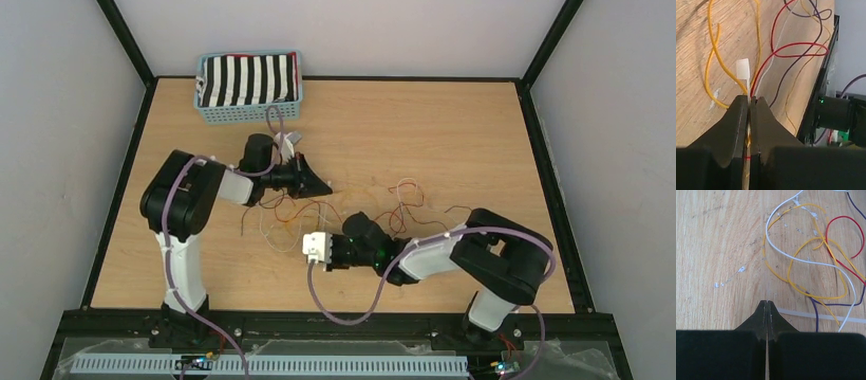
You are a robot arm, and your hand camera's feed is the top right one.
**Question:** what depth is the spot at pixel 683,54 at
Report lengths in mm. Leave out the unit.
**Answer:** 167

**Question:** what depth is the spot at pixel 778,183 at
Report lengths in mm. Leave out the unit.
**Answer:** 34

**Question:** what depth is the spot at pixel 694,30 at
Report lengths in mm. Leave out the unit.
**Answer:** 173

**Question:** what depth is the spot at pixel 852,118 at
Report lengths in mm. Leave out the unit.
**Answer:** 554

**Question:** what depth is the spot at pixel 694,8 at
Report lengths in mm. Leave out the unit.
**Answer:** 169

